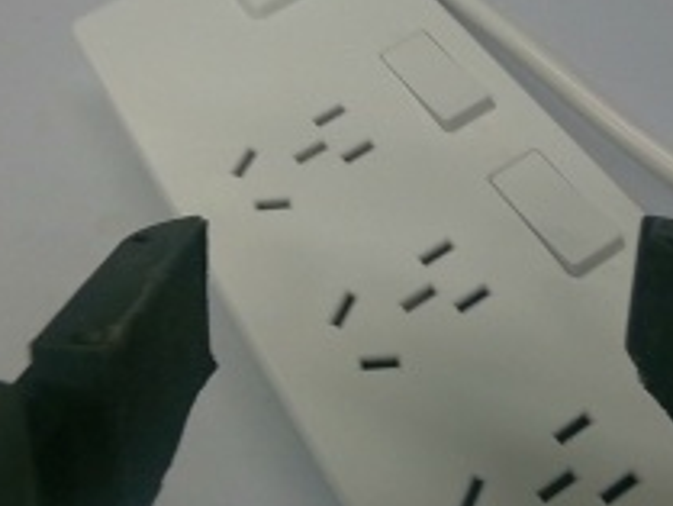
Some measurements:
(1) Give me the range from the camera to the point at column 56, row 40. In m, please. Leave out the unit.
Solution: 0.224
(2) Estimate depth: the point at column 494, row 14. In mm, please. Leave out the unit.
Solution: 188
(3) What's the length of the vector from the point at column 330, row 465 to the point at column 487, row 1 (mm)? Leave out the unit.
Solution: 148
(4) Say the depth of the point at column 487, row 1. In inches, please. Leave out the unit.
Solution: 8.3
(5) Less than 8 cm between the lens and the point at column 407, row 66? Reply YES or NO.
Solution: NO
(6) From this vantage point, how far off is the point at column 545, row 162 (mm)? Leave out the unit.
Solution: 157
